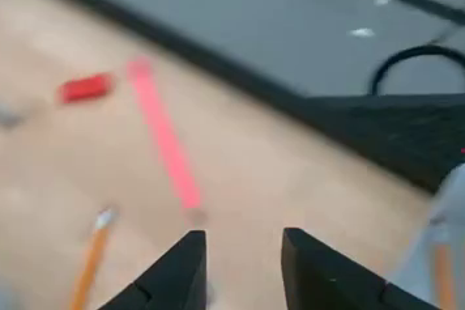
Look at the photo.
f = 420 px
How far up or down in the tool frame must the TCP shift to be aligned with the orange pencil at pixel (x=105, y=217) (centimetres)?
down: 10.4 cm
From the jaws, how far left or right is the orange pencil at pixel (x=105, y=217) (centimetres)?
left: 9.1 cm
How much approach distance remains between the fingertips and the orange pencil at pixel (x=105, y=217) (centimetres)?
approx. 22.1 cm
